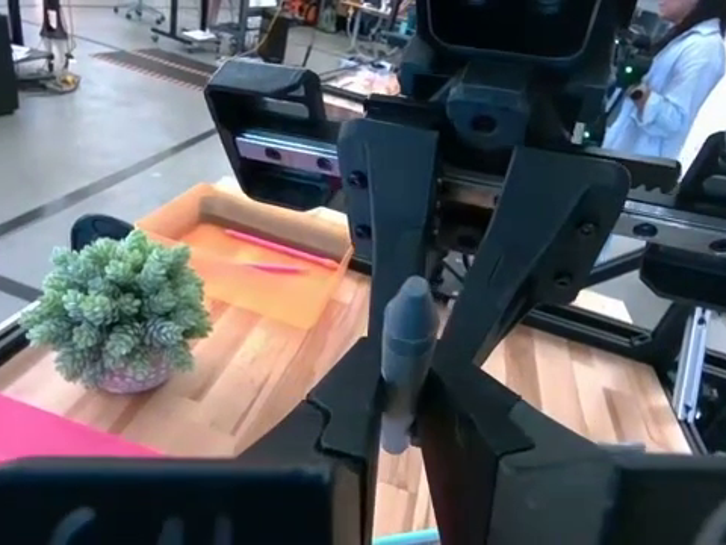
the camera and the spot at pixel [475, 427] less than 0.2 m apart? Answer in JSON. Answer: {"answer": true}
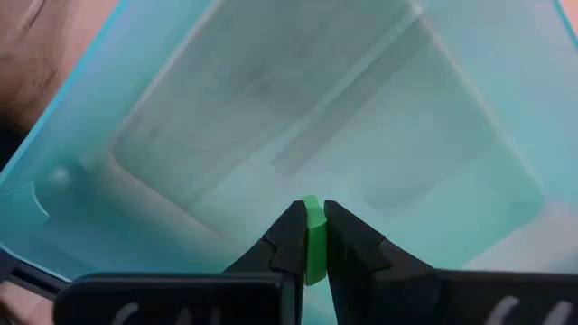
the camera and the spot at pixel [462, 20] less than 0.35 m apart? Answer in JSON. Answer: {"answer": true}
